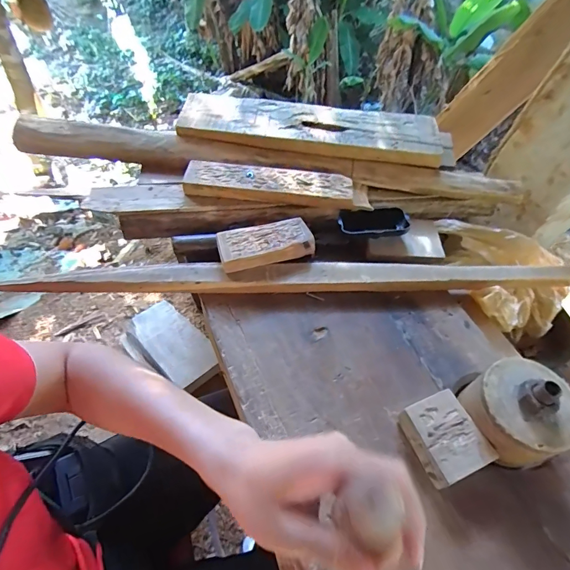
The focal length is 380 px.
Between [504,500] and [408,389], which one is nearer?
[504,500]

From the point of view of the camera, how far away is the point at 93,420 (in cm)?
38.5

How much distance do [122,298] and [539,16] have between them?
5.120 feet

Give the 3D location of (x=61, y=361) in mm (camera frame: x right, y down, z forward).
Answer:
(-226, 77, 381)

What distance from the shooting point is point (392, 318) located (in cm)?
54.0

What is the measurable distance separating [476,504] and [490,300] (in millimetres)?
271

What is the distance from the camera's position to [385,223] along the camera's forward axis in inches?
23.30

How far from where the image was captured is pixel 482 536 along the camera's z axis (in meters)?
0.384

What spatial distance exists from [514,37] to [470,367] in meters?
0.593

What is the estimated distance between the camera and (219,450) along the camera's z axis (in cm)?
28.3

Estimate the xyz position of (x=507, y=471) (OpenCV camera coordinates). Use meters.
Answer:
(0.247, 0.207, 0.421)

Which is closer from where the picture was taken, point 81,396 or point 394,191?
point 81,396

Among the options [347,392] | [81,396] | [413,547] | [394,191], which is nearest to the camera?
[413,547]

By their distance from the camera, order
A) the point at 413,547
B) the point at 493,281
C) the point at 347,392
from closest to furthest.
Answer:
the point at 413,547
the point at 347,392
the point at 493,281

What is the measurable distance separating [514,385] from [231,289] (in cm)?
36.9

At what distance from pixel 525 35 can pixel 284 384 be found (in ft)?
2.365

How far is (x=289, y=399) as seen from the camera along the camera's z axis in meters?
0.465

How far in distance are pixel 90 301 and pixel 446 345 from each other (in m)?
1.538

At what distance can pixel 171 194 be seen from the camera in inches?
23.84

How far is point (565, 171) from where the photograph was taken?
1.946 feet

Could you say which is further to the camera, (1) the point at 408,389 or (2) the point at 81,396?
(1) the point at 408,389

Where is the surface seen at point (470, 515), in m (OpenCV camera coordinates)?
(0.194, 0.240, 0.396)

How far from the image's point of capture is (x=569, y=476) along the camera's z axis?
1.397ft
